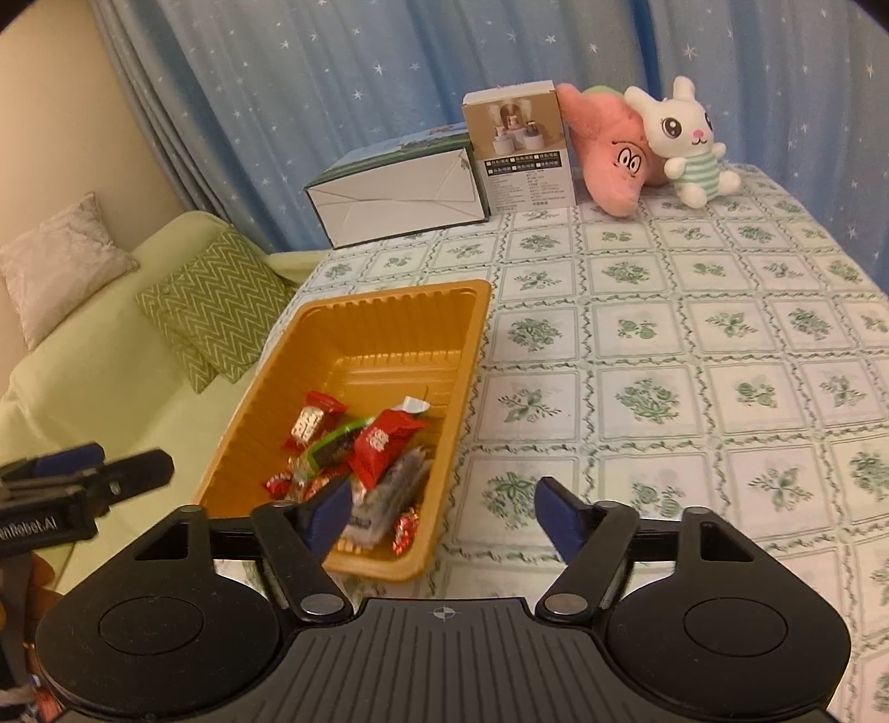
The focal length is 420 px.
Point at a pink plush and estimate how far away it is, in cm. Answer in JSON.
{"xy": [615, 157], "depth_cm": 48.7}
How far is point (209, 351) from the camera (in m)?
1.097
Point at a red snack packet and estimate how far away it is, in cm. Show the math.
Pixel: (381, 442)
Opposite edges: (356, 473), (407, 413)
Size in the image = sqrt((407 - 356)^2 + (473 - 413)^2) = 79 px
Real size ≈ 6.2 cm
Depth = focal length * real size / size in the image = 420 * 6.2 / 79 = 33.0 cm
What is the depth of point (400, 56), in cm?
70.1
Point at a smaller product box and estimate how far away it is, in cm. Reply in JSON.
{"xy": [517, 131], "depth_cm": 49.5}
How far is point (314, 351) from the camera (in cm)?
43.8
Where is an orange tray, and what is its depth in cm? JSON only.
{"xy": [375, 350], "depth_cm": 44.4}
